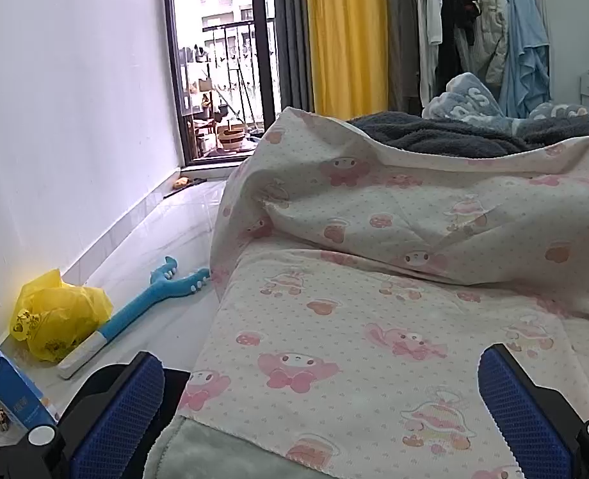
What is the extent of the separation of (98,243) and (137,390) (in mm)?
1668

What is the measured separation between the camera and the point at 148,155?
6.807ft

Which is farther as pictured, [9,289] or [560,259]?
[9,289]

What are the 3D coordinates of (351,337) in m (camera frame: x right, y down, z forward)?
(0.053, 0.092, 0.360)

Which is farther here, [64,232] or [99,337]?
[64,232]

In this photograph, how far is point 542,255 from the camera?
1.216 feet

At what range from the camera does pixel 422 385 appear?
0.948ft

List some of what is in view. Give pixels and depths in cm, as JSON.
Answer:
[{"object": "blue packet", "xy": [4, 385], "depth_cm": 60.9}]

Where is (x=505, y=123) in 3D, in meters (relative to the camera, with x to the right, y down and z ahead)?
(0.436, -0.243, 0.710)

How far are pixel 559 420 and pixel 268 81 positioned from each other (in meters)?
2.534

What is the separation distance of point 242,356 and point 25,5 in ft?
4.776

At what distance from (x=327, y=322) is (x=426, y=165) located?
239 millimetres

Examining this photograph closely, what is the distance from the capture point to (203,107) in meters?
2.975

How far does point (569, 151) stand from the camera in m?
0.387

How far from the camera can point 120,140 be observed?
1.773m

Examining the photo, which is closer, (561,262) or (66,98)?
(561,262)

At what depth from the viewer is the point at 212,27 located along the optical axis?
282.8 centimetres

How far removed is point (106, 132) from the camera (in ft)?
5.395
